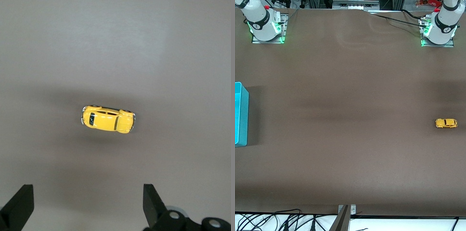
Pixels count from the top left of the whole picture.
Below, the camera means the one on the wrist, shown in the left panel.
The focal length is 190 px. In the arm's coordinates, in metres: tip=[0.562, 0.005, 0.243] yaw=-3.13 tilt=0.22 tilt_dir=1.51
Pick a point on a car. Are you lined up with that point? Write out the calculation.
Car: pixel (107, 119)
Going straight down, the gripper lands at: (96, 116)
Offset right in the image ≈ 0.021 m
Offset up in the image ≈ -0.005 m
Image right, in the arm's axes = (cos(yaw), sin(yaw)) = (cos(-3.13), sin(-3.13)) = (-1.000, -0.012)
Image up, in the arm's axes = (-sin(yaw), cos(yaw)) = (0.012, -1.000)
Move = offset right · image right + offset up · image up = 0.021 · (-1.000, -0.012) + (-0.005) · (0.012, -1.000) = (-0.021, 0.005) m
Target = tip + move = (0.562, 0.005) + (-0.021, 0.005) = (0.541, 0.010) m
Distance to move = √((-0.021)² + 0.005²) = 0.022 m
Lined up (within 0.02 m)? 0.022 ≥ 0.02, so no
